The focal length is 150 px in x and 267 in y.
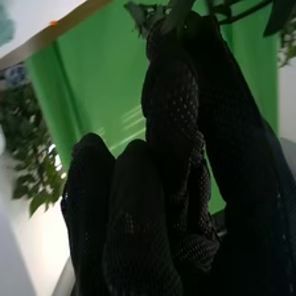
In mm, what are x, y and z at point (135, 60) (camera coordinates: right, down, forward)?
(-113, -395, 1205)

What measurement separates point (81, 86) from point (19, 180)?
1979mm

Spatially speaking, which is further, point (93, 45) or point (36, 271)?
point (36, 271)

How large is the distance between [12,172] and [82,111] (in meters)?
1.90

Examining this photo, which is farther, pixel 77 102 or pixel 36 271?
pixel 36 271

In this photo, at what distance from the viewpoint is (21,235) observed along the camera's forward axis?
2.33m

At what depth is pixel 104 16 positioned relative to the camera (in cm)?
114.6

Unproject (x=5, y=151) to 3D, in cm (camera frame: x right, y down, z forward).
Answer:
(-220.3, 3.8, 227.5)

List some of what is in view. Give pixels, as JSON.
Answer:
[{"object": "leafy stem", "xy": [138, 13]}]

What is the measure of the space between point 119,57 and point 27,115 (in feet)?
7.03

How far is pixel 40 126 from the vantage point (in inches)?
100.03

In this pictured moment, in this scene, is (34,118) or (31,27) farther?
(34,118)

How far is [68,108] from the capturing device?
4.371 feet

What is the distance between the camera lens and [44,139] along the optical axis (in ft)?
8.62

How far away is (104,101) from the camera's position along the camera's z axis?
1283 millimetres

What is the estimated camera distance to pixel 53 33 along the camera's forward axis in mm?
323

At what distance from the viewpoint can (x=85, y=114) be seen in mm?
1309

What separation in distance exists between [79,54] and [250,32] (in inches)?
53.70
